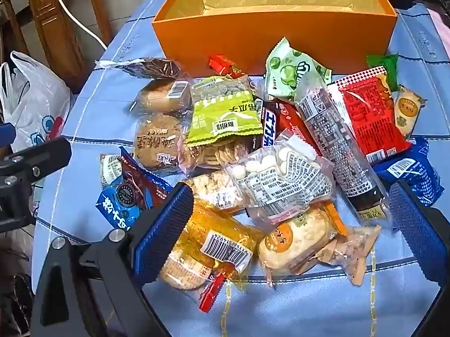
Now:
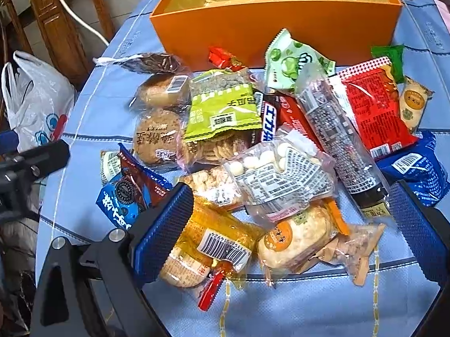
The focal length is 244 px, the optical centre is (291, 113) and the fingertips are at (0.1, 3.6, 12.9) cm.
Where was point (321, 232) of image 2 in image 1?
[321, 233]
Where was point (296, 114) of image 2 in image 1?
[295, 121]
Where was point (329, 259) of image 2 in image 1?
[328, 260]
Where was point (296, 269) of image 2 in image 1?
[296, 269]
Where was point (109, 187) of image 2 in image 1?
[110, 190]
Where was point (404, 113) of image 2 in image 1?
[398, 120]
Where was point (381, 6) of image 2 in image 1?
[377, 17]
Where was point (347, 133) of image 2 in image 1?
[344, 138]
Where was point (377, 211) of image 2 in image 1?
[373, 214]
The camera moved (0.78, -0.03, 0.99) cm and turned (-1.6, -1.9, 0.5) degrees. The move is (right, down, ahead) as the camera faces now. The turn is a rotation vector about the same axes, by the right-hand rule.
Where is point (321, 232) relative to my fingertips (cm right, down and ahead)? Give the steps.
In image 1: (321, 233)
Lens distortion: too large to triangulate
Depth: about 18.3 cm
Right of the camera: about 2.5 cm
Down from the camera: about 9.8 cm
From the fingertips = (right, down, depth) - fingertips = (2.5, 9.8, 18.3) - (0.1, 3.6, 12.9) = (2.4, 6.2, 5.4) cm
If I closed now, would that point be between the fingertips? no
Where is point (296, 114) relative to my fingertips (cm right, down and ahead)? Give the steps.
In image 1: (295, 121)
Lens distortion: small
With the camera's turn undone = (295, 121) rotated by (1.6, 1.9, -0.5) degrees = (303, 114)
Disparity in x = 303 - 296 = 7 px, too small to triangulate
Depth: about 26.9 cm
Right of the camera = (x - centre x) * depth / focal length = (296 - 291) * 26.9 / 244 = 0.6 cm
Down from the camera = (y - centre y) * depth / focal length = (114 - 113) * 26.9 / 244 = 0.1 cm
From the fingertips = (right, down, depth) - fingertips = (0.6, 0.1, 26.9) - (0.1, 3.6, 12.9) = (0.5, -3.5, 14.0) cm
If I closed now, would that point be between the fingertips? no
